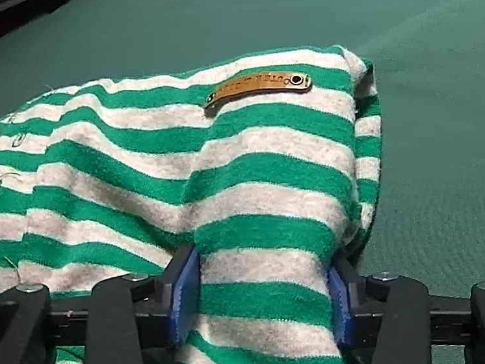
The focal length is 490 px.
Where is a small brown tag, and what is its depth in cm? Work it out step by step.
Pixel: (268, 80)
Edge pixels: (208, 95), (309, 76)
Apparent span = sqrt((309 - 208)**2 + (95 - 76)**2) = 103 px
Real span ~ 3.1 cm
Distance = focal length * real span / apparent span = 490 * 3.1 / 103 = 14.7 cm
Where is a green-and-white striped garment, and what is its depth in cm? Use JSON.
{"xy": [87, 186], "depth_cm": 14.3}
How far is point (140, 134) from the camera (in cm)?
14.8
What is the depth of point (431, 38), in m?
0.219
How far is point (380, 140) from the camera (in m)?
0.190
